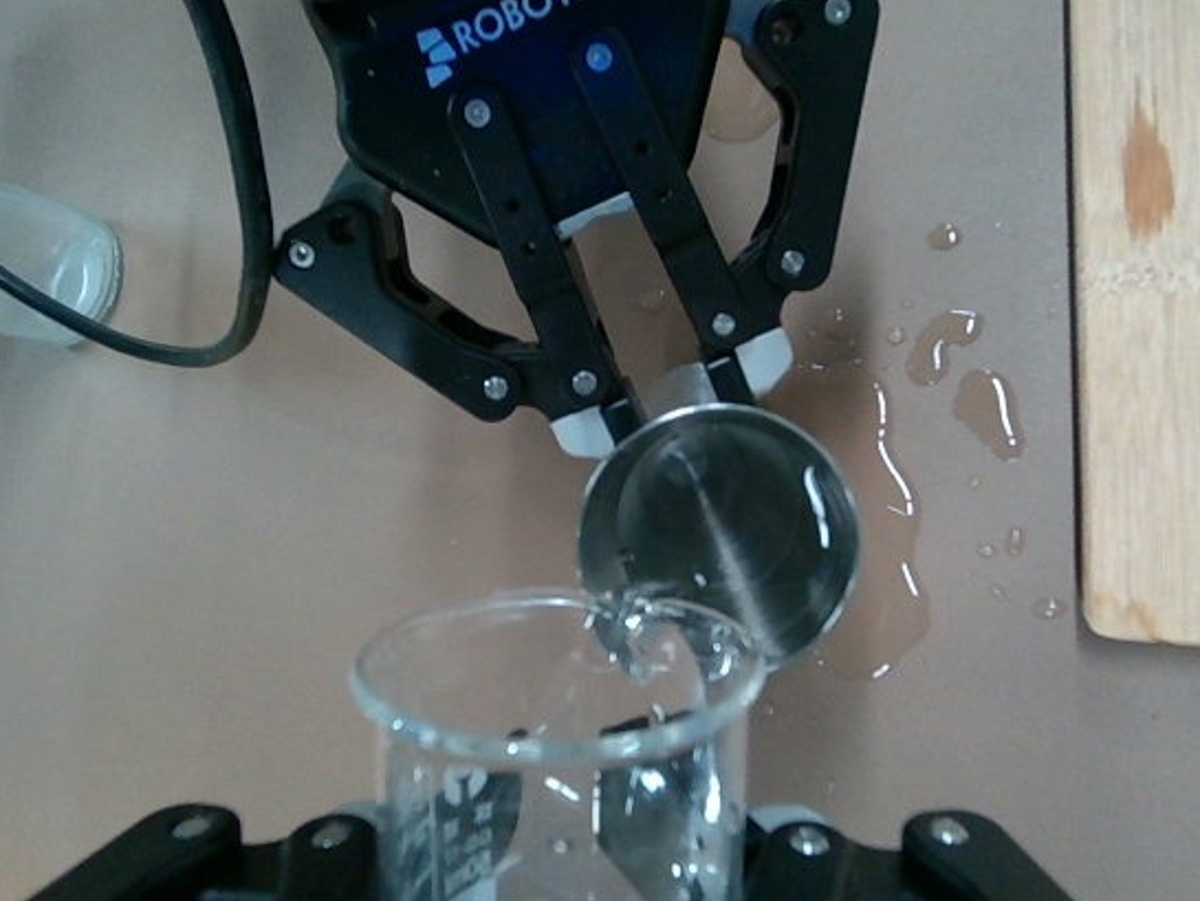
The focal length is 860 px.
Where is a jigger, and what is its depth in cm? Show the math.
Location: (721, 509)
Opposite edges: (600, 468), (855, 575)
Size in pixels = √((855 − 600)² + (575 − 468)²) = 277 px
Real size ≈ 5.3 cm
Distance from the camera = focal length × real size / size in pixels = 860 × 5.3 / 277 = 16.5 cm
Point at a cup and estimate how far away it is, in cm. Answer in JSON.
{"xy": [628, 703], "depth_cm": 14.7}
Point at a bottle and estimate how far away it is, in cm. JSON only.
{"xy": [47, 241], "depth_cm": 41.2}
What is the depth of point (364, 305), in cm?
17.8
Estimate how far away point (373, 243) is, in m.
0.175
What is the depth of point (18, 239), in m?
0.401
